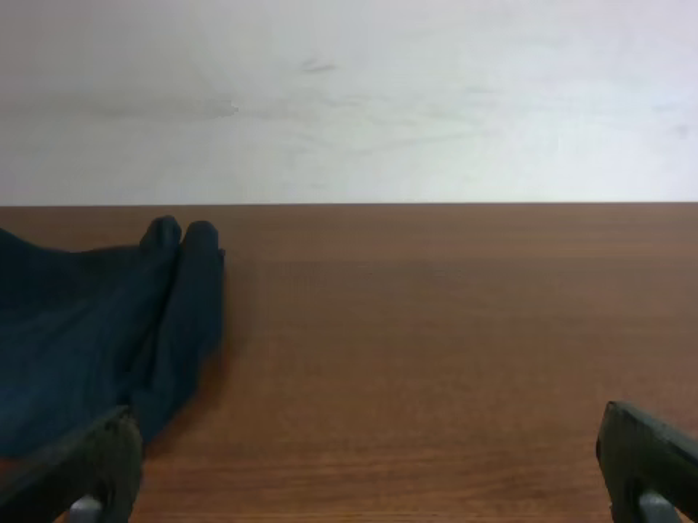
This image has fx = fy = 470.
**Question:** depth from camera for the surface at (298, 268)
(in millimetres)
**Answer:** 487 mm

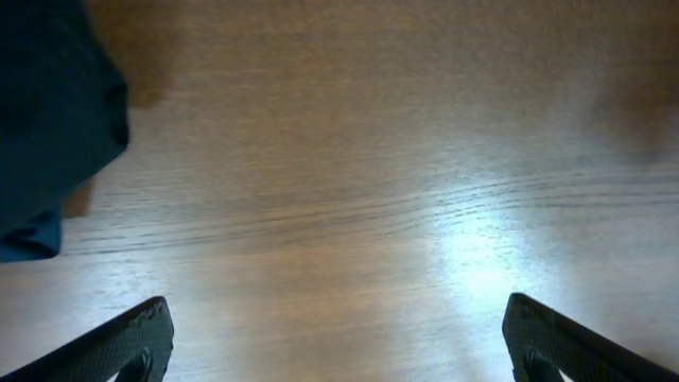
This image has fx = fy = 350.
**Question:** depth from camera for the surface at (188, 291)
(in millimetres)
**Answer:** 271 mm

